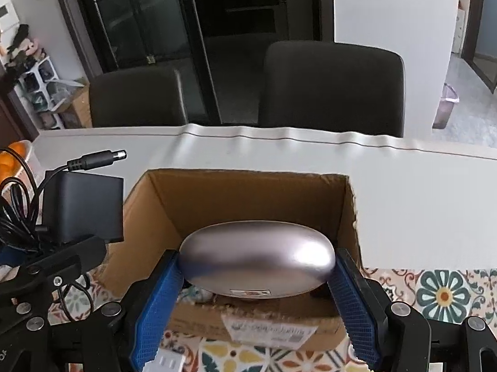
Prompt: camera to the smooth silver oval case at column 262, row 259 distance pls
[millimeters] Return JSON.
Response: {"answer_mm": 97}

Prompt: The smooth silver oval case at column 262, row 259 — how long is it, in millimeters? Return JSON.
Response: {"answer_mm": 62}

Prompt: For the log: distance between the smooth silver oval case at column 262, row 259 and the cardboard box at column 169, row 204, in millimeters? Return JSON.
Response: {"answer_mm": 287}

